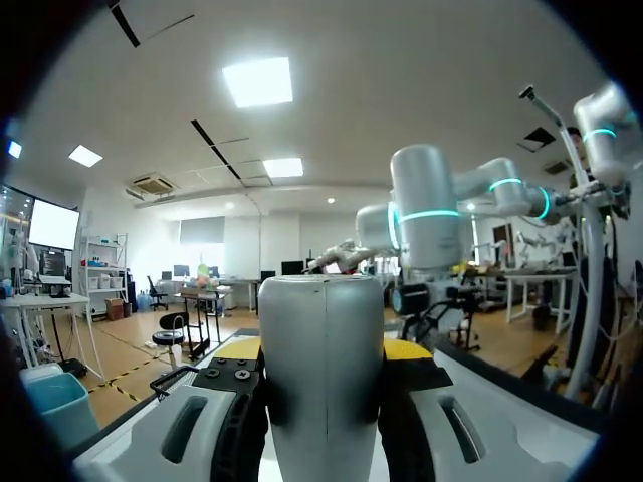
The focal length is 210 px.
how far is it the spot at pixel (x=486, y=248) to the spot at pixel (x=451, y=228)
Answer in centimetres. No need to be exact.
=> 526 cm
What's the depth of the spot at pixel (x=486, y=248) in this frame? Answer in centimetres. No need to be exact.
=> 404 cm
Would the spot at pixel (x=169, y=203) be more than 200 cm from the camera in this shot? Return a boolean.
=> True
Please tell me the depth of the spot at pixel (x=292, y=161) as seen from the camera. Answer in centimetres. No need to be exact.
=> 302 cm
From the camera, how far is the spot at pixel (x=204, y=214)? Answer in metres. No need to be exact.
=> 4.74 m
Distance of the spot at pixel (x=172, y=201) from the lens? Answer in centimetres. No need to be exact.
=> 366 cm
